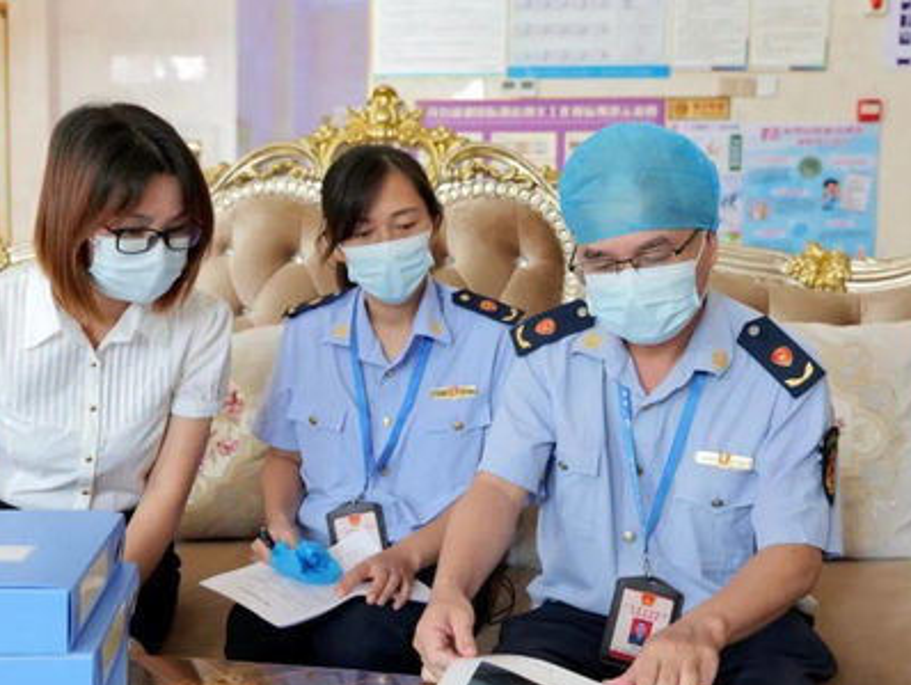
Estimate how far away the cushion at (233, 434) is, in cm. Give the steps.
Edges: (241, 330), (220, 539)
True size ≈ 37.9 cm
Size in the image = √((241 - 220)² + (539 - 330)²) = 210 px
Focal length ≈ 1130 px
Depth = focal length × true size / size in the image = 1130 × 37.9 / 210 = 203.9 cm
